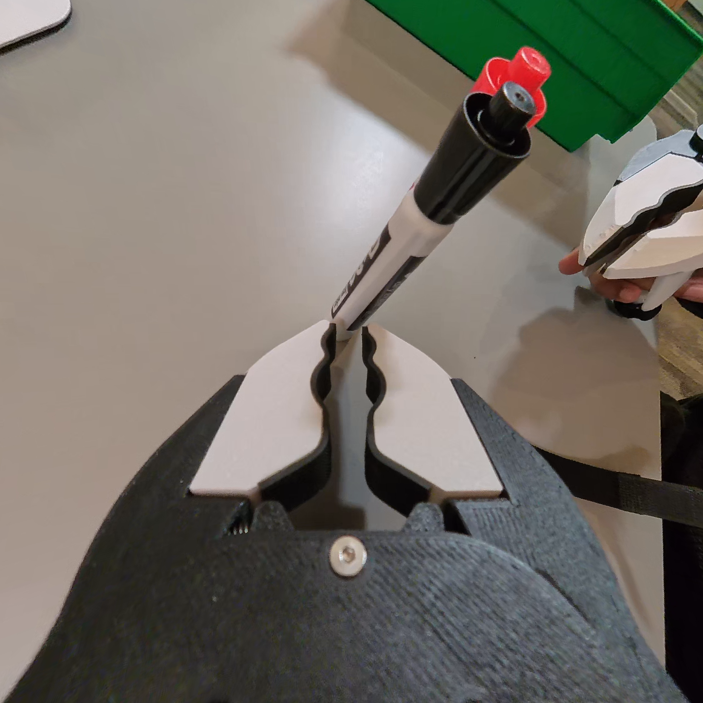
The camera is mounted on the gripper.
(1) Which object, point 691,338 or point 565,556, has more distance to the camera?
Solution: It would be point 691,338.
(2) Which object, point 161,428 or point 447,142, has more distance to the camera?
Solution: It would be point 161,428.
(3) Which object, point 158,304 or point 411,221, has more distance to the camera?
Solution: It would be point 158,304.
(4) depth from camera for point 688,502
I need it in millimetres.
Solution: Maybe 168 millimetres.
